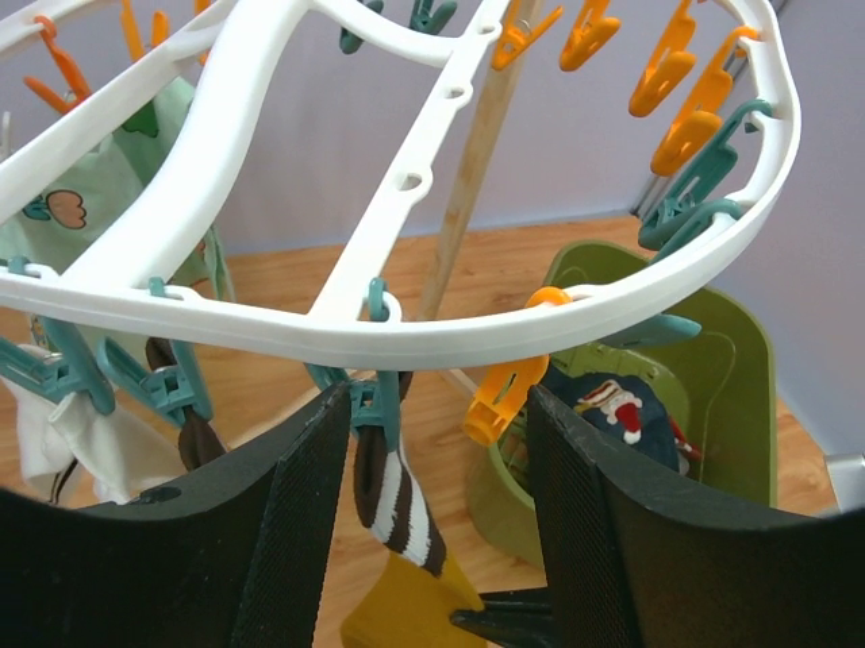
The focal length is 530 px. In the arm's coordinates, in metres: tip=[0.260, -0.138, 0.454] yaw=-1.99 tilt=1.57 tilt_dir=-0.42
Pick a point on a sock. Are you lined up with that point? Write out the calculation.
Sock: pixel (422, 586)
Where the gripper would land, going straight down: (437, 400)
Error right in the image ~ 0.016 m, after correcting for the viewing angle (in raw pixels, the point is left of the landing spot)
Error up in the image ~ -0.020 m
Image right, in the arm's axes = (cos(yaw), sin(yaw)) = (cos(-1.99), sin(-1.99)) = (-0.407, -0.913)
Image up, in the arm's axes = (-sin(yaw), cos(yaw)) = (0.913, -0.407)
Move = error right * image right + error up * image up = 0.016 * (-0.407, -0.913) + (-0.020) * (0.913, -0.407) = (-0.025, -0.006) m
Goal = tip + move = (0.260, -0.138) + (-0.025, -0.006) = (0.235, -0.144) m
Distance to move = sqrt((-0.025)**2 + (-0.006)**2) = 0.026 m
Lined up (within 0.02 m)? 0.026 >= 0.02, so no
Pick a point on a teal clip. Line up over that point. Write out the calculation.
Teal clip: pixel (52, 377)
Where the gripper would land, going straight down: (437, 400)
Error right in the image ~ -0.117 m
Error up in the image ~ 0.012 m
Image right, in the arm's axes = (cos(yaw), sin(yaw)) = (cos(-1.99), sin(-1.99)) = (-0.407, -0.913)
Image up, in the arm's axes = (-sin(yaw), cos(yaw)) = (0.913, -0.407)
Move = error right * image right + error up * image up = -0.117 * (-0.407, -0.913) + 0.012 * (0.913, -0.407) = (0.059, 0.102) m
Goal = tip + move = (0.260, -0.138) + (0.059, 0.102) = (0.319, -0.036) m
Distance to move = sqrt(0.059**2 + 0.102**2) = 0.118 m
Lined up before moving (within 0.02 m)? 0.118 >= 0.02, so no
